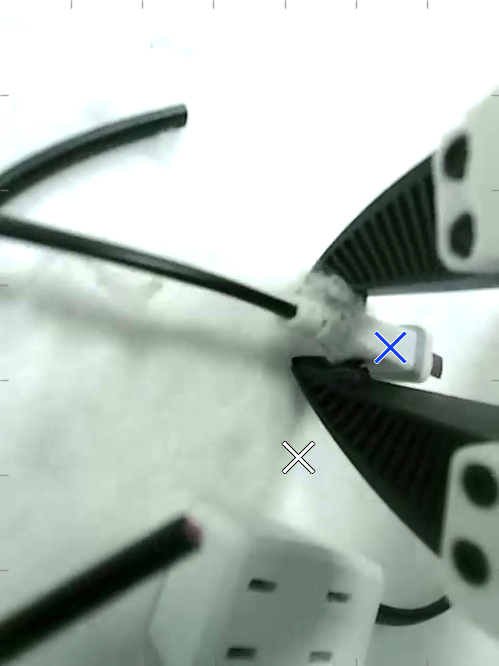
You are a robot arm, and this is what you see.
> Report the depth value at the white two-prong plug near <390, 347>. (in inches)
4.8in
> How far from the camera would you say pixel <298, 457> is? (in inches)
4.9in
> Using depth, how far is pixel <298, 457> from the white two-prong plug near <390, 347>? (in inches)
1.5in
